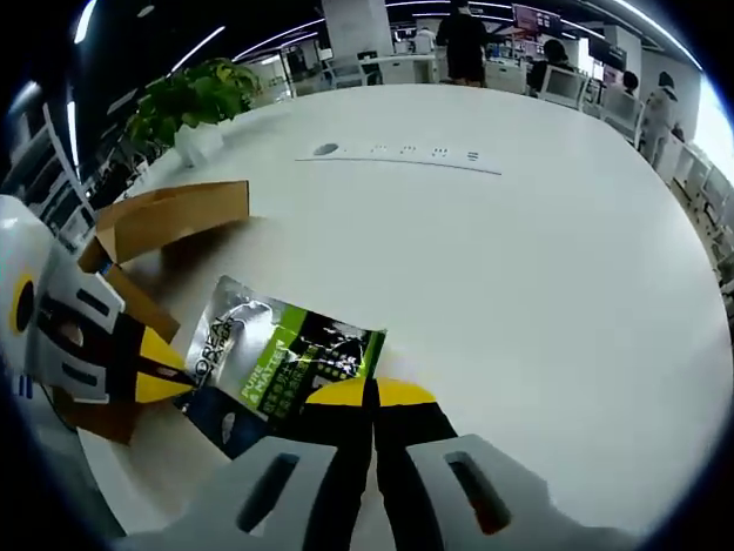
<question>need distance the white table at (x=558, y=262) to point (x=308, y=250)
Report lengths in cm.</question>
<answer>20.9 cm</answer>
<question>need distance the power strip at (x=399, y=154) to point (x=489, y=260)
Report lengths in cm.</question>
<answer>19.5 cm</answer>
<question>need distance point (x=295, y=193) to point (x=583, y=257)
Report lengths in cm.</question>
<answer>30.6 cm</answer>
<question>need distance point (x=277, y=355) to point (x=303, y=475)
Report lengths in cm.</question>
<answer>10.9 cm</answer>
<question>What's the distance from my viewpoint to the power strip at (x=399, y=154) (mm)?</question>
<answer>The depth is 290 mm.</answer>
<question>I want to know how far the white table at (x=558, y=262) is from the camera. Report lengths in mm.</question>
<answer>It's 153 mm away.</answer>
